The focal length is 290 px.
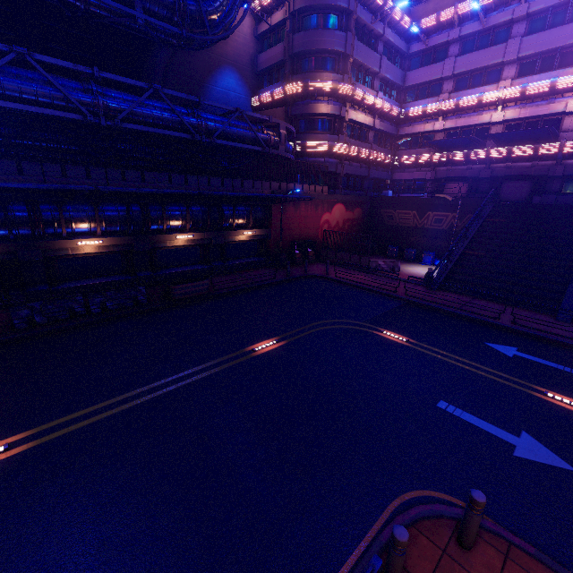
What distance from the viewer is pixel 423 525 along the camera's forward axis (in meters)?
5.03

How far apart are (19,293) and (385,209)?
97.9 ft

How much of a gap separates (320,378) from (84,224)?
47.3 feet

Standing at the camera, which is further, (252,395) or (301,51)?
(301,51)

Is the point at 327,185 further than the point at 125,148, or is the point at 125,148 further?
the point at 327,185

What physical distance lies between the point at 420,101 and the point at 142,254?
31.4 metres

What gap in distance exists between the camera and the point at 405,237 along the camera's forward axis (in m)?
29.3

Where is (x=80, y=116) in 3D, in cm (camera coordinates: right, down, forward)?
(-914, -751, 1269)

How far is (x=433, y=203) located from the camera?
26.8 m

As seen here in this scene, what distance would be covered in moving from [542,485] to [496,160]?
2960 centimetres

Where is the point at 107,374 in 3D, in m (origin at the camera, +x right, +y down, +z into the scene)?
(-5.76, 2.84, 9.24)

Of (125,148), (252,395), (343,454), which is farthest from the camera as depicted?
(125,148)

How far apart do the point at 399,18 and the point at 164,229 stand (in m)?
30.2

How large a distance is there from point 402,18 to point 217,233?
91.8ft

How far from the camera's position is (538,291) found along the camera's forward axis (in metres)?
16.2

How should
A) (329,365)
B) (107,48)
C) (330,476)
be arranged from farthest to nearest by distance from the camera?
1. (107,48)
2. (329,365)
3. (330,476)

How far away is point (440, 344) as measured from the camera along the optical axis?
472 inches

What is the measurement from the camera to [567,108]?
73.5ft

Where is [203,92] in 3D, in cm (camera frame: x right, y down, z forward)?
(-748, -1751, 2588)

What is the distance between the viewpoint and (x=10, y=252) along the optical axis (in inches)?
521

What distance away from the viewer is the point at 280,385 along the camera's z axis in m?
8.99

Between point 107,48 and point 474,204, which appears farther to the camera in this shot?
point 107,48

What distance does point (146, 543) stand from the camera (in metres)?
4.81
